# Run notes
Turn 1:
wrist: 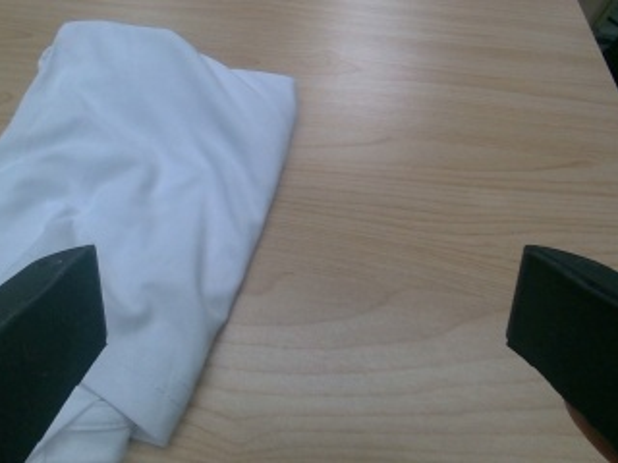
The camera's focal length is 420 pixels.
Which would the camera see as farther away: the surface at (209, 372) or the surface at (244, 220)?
The surface at (244, 220)
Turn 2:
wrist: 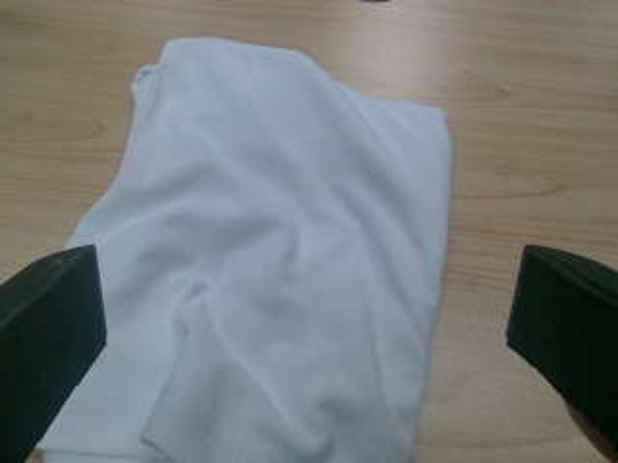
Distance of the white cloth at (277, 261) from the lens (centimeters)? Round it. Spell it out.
Seventeen centimetres
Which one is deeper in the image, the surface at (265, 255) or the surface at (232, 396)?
The surface at (265, 255)
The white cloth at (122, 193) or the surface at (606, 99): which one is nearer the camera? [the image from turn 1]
The white cloth at (122, 193)
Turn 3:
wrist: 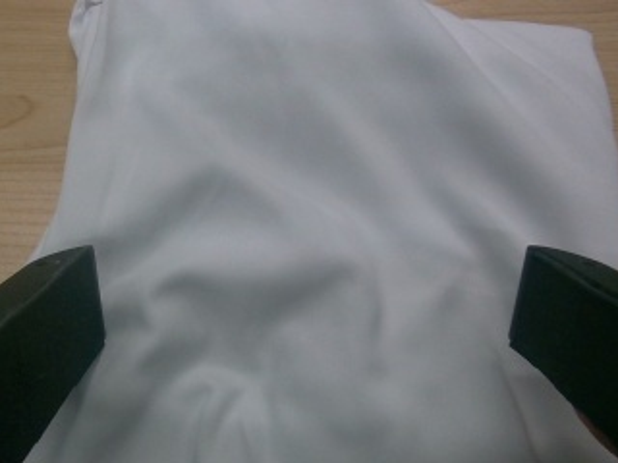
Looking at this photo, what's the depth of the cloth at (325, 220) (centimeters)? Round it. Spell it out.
Ten centimetres
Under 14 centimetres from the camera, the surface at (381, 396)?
Yep
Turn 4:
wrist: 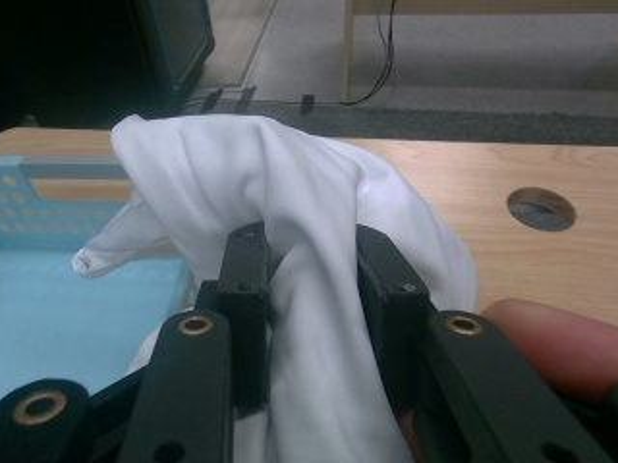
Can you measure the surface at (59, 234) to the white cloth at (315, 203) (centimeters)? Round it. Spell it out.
Twenty-nine centimetres
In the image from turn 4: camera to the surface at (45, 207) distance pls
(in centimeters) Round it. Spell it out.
Twenty-nine centimetres
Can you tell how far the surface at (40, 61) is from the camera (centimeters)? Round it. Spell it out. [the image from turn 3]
Fourteen centimetres
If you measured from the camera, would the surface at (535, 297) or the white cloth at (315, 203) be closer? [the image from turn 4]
The white cloth at (315, 203)
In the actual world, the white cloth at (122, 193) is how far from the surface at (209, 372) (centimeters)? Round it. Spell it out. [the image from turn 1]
Ten centimetres
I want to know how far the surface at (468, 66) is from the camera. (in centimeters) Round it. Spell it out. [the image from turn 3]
Twelve centimetres
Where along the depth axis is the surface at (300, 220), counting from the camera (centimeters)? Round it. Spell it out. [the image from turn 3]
Nine centimetres
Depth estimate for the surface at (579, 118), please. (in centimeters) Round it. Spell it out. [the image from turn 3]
Twelve centimetres
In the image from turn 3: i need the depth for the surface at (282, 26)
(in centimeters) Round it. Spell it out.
Twelve centimetres
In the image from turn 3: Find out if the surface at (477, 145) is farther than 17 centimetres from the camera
Nope
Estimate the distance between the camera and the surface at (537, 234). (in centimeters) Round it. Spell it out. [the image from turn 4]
Thirty-three centimetres
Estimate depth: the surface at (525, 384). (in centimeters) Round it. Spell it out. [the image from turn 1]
Eighteen centimetres
